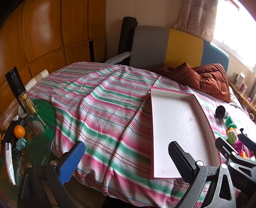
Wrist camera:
the point at (72, 73) depth (millimetres) ... 544
the point at (73, 117) depth (millimetres) ... 270
the point at (129, 47) depth (millimetres) ... 1044
the point at (60, 106) depth (millimetres) ... 291
the point at (209, 131) depth (millimetres) ... 215
